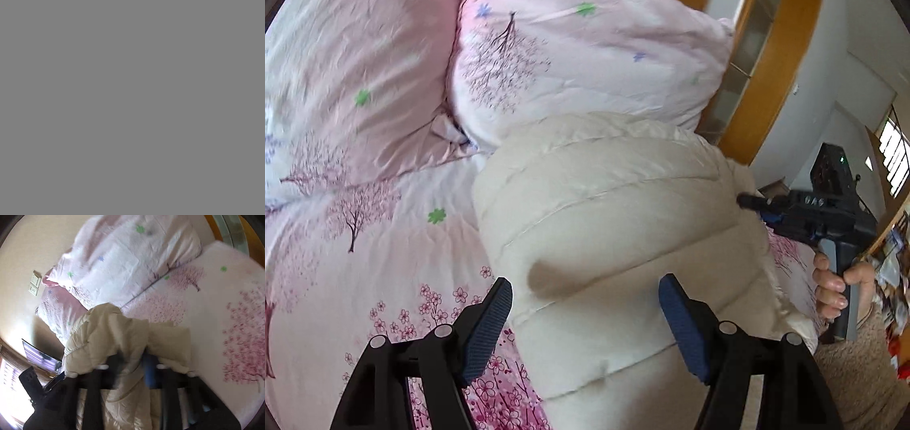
The image puts pixel <169, 262> at a depth of 276 mm.
Relative to the camera, pixel <148, 244> sits at a depth of 222 mm.
Pixel <74, 317> sits 475 mm from the camera.
Along the camera's viewing axis, pixel <122, 307> is 403 mm out.
